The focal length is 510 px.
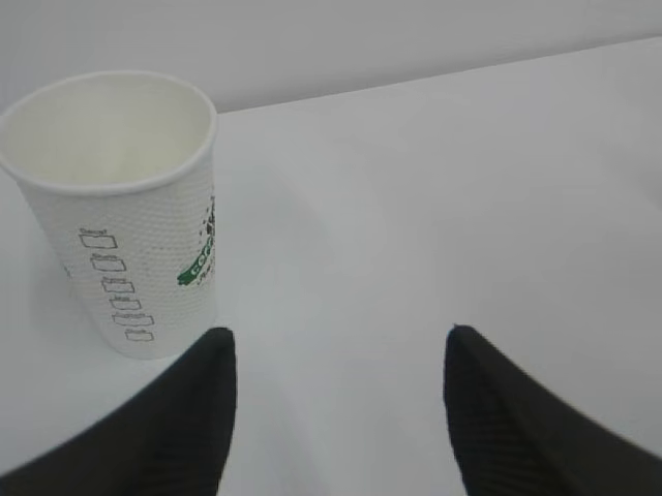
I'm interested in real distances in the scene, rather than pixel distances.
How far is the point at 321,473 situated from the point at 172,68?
34.2 cm

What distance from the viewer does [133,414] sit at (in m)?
0.08

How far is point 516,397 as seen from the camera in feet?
0.28

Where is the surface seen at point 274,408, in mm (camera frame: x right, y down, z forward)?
(-26, 82, 234)

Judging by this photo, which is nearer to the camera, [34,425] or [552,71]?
[34,425]

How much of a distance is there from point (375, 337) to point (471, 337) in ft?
0.54

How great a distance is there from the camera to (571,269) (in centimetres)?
31.3

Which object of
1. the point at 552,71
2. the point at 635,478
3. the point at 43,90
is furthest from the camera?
the point at 552,71

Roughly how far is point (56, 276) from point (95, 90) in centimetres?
11.9

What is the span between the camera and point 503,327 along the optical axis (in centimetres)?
27.6

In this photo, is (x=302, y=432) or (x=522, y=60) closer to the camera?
(x=302, y=432)

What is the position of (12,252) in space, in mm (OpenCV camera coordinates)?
(-188, 13, 304)

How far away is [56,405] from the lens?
0.23 metres

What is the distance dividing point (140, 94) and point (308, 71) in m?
0.27

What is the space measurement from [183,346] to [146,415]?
0.613 ft

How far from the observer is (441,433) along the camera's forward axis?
8.98 inches

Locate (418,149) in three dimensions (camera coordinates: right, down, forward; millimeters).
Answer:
(71, -67, 415)

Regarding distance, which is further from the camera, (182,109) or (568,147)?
(568,147)

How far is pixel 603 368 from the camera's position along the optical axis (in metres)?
0.26

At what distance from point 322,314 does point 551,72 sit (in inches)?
16.27

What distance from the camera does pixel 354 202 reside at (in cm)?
35.7

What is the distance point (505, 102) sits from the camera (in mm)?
484

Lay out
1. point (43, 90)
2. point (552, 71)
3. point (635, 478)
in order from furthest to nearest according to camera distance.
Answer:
1. point (552, 71)
2. point (43, 90)
3. point (635, 478)
